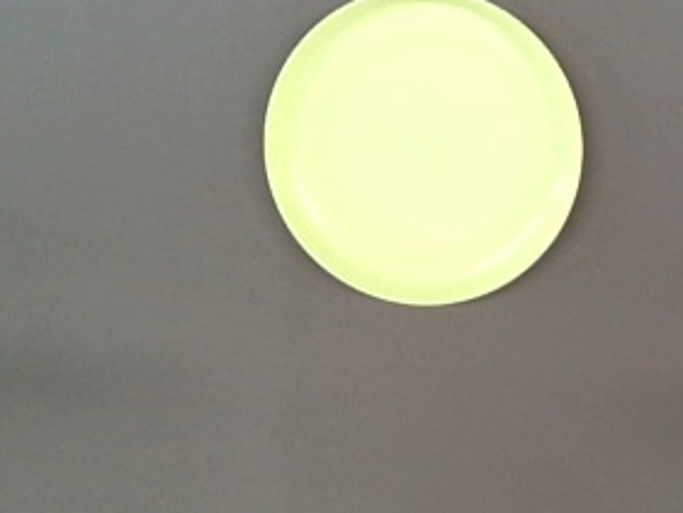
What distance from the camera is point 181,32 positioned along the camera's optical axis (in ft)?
1.89

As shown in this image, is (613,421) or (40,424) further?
(40,424)

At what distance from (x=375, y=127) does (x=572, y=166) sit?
11.8cm

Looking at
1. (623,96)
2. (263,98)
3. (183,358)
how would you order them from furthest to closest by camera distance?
(183,358), (263,98), (623,96)

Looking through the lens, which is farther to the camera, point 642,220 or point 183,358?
point 183,358

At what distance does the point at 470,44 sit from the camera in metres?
0.54

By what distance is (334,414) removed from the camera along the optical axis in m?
0.61

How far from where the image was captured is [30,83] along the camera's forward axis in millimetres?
598

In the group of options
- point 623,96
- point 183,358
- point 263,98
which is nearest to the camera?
point 623,96

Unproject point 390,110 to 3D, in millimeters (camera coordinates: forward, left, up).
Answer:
(560, -30, 86)

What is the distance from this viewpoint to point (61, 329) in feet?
2.07

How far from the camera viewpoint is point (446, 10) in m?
0.54

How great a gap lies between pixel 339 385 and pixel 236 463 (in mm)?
88

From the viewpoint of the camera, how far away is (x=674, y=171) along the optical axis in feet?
1.78

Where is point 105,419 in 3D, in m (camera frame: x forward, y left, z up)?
(0.640, 0.149, -0.106)

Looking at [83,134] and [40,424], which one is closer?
[83,134]

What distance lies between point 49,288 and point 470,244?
264 millimetres

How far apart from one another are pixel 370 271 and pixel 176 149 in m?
0.14

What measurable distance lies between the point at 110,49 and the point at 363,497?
0.32m

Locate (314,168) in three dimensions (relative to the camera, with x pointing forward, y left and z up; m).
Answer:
(0.575, 0.014, 0.052)

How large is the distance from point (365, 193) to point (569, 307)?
0.14 meters

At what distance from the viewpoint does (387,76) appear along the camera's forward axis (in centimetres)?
55.6

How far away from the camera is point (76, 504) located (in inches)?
25.90
